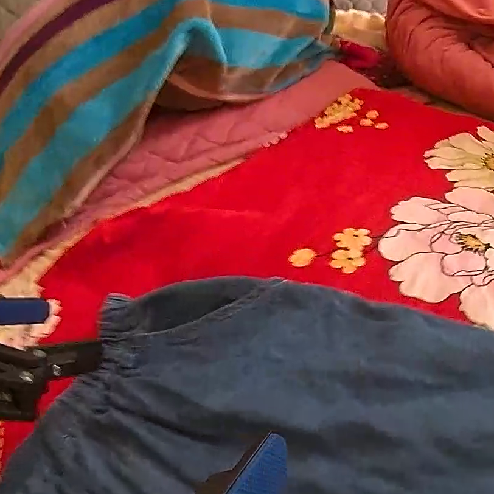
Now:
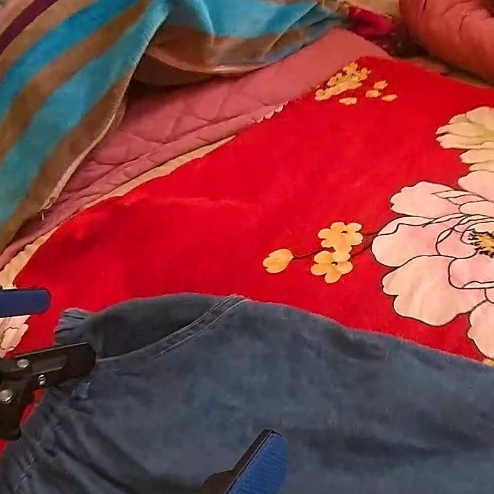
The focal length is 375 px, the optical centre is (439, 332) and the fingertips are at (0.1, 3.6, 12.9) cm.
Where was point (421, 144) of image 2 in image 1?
[412, 165]
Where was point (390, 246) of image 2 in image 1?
[393, 245]
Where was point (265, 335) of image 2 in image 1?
[305, 305]
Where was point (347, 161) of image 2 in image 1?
[349, 180]
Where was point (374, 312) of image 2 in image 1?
[386, 292]
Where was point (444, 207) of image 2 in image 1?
[435, 216]
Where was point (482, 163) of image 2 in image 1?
[464, 180]
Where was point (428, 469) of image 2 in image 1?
[434, 409]
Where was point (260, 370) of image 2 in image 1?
[301, 331]
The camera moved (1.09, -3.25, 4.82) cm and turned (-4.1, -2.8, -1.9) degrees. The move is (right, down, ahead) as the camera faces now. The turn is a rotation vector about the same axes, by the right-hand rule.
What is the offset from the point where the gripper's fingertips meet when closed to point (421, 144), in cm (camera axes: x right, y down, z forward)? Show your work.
Same point in image 1: (412, 165)
Lens distortion: significant, but it mostly cancels in the depth
Without the rotation = (412, 165) rotated by (4.1, 2.8, 1.9) degrees = (436, 132)
Disparity in x = 436 - 421 = 15 px
Pixels from centre = 436 - 439 = -3 px
Depth = (focal length * move right - pixels from centre * move ahead) / disparity = (375 * 1.09 - (-3) * 4.82) / 15 = (408.75 - (-14.46)) / 15 = 423.21 / 15 = 28.2 cm
Right of the camera: about -1.5 cm
Down from the camera: about -15.5 cm
Offset = (right, down, depth) - fingertips = (-1.5, -15.5, 28.2) - (0.1, 3.6, 12.9) = (-1.6, -19.1, 15.3) cm
Between the fingers? no
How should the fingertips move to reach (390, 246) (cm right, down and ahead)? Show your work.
Same point in image 1: (393, 245)
Lens distortion: small
Without the rotation = (393, 245) rotated by (4.1, 2.8, 1.9) degrees = (414, 215)
Disparity in y = 215 - 246 = -31 px
Pixels from centre = 215 - 332 = -117 px
Depth = (focal length * move down - pixels from centre * move ahead) / disparity = (375 * (-3.25) - (-117) * 4.82) / (-31) = (-1218.75 - (-563.94)) / (-31) = -654.81 / (-31) = 21.1 cm
Right of the camera = (x - centre x) * depth / focal length = (390 - 439) * 21.1 / 375 = -2.8 cm
Down from the camera = (y - centre y) * depth / focal length = (246 - 332) * 21.1 / 375 = -4.8 cm
Offset = (right, down, depth) - fingertips = (-2.8, -4.8, 21.1) - (0.1, 3.6, 12.9) = (-2.9, -8.4, 8.2) cm
Between the fingers? no
